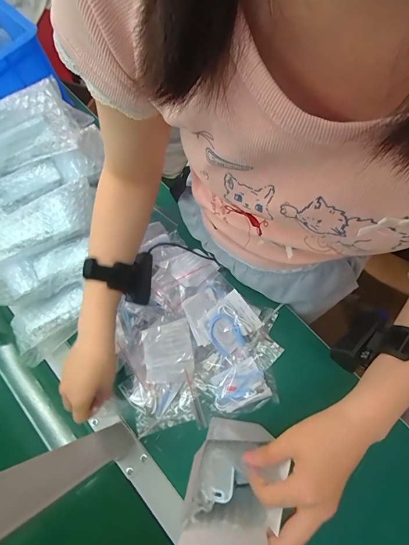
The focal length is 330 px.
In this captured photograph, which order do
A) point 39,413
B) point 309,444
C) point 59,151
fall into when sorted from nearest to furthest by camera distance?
point 309,444 < point 59,151 < point 39,413

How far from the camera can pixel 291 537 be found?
0.26m

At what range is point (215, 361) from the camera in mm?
491

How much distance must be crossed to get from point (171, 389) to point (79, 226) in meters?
0.27

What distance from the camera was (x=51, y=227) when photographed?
1.447 feet

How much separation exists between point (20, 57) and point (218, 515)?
693mm

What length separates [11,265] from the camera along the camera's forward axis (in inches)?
17.78

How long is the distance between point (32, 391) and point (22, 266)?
204mm

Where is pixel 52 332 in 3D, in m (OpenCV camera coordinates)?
(-0.219, 0.086, 0.473)

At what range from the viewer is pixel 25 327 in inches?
18.96

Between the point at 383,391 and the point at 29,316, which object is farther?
the point at 29,316

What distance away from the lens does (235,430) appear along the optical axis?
466 millimetres

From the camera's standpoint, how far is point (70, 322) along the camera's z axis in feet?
1.56

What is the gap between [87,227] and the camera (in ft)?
1.49

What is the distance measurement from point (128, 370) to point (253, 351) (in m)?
0.19

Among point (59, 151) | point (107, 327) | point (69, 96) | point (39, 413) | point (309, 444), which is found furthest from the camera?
point (69, 96)

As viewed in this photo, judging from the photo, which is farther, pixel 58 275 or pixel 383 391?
pixel 58 275

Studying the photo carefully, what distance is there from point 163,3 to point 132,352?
404mm

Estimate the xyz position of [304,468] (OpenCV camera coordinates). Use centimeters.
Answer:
(8.1, 15.9, 26.7)

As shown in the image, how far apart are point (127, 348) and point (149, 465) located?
0.543ft

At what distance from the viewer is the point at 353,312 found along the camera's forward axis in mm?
644

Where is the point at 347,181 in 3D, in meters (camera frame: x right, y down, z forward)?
(0.088, -0.056, 0.203)

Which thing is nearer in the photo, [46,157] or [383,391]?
[383,391]
